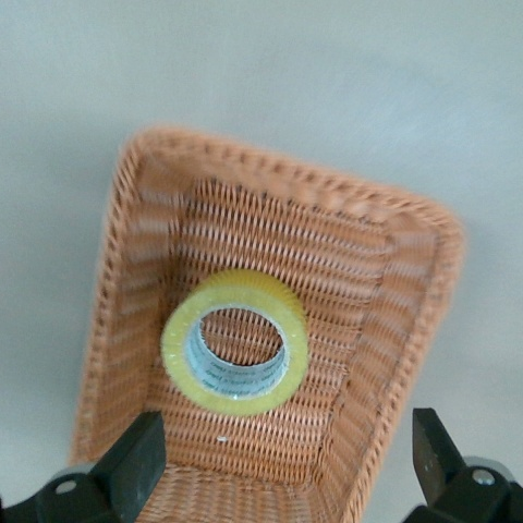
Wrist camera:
Centering the claw on the basket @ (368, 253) means moving it 0.05 m to the right and 0.05 m up.
With the gripper as reference, the tape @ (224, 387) sits to the left.
The approach depth from the fingertips to the basket is about 0.18 m.
The tape has a depth from the camera of 0.34 m.
